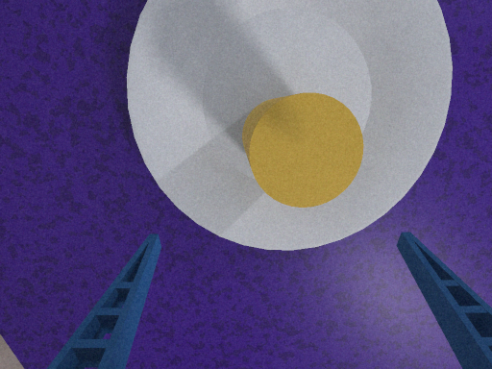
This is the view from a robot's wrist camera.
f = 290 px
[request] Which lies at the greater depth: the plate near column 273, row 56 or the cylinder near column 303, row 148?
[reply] plate
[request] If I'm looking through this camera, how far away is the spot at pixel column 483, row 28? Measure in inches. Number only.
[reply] 7.5
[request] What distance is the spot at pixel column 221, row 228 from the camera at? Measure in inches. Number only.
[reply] 7.7
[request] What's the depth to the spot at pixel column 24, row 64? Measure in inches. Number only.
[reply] 7.2
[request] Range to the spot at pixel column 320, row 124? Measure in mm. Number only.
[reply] 121
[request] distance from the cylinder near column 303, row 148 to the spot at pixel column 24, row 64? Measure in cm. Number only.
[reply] 18.1
